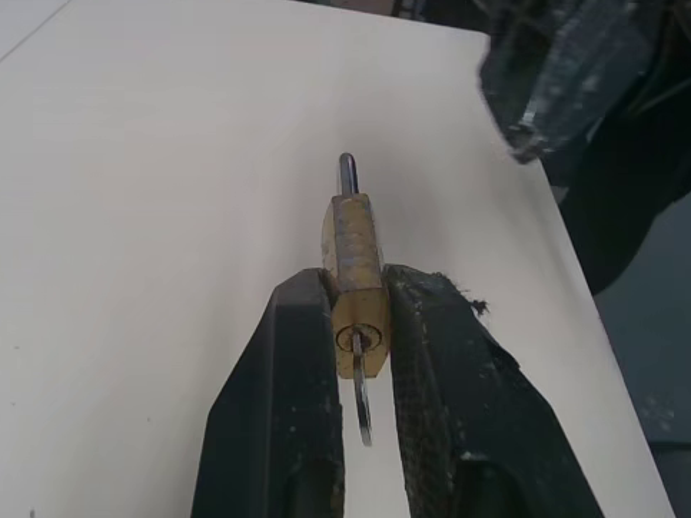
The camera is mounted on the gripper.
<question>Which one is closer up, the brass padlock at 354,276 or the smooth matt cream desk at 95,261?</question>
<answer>the brass padlock</answer>
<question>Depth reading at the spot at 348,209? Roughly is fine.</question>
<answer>roughly 11 centimeters</answer>
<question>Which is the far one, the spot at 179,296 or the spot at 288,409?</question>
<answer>the spot at 179,296</answer>
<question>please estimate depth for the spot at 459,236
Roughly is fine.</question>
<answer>roughly 32 centimeters</answer>
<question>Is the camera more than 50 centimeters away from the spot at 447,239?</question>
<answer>no</answer>
